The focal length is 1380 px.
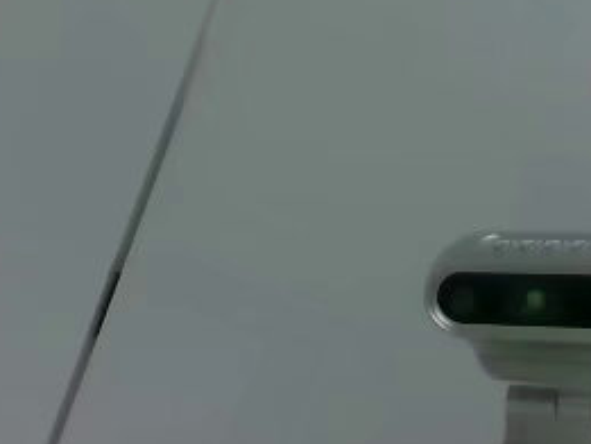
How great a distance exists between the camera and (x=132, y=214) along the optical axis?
2.732ft

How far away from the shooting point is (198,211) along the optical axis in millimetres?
827

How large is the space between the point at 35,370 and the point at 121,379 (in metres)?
0.054

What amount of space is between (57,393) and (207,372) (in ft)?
0.308

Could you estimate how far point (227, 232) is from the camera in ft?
2.706

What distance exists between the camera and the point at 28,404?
837mm

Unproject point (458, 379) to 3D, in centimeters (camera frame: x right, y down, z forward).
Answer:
(9.2, 9.0, 80.7)

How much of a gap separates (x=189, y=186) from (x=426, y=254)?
146 mm

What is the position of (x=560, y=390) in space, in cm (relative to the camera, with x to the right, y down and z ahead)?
(9.0, 5.8, 48.9)

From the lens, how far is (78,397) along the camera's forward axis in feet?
2.738

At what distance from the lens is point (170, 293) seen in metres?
0.829

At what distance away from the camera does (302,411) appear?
817 millimetres

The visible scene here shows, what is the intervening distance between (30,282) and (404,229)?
0.230m

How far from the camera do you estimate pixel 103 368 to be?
2.733ft

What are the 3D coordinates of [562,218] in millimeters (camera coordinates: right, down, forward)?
(150, -2, 800)

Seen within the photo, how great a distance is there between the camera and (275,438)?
2.686 feet

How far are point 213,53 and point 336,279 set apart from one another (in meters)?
0.155

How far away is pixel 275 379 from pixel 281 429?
1.15 inches
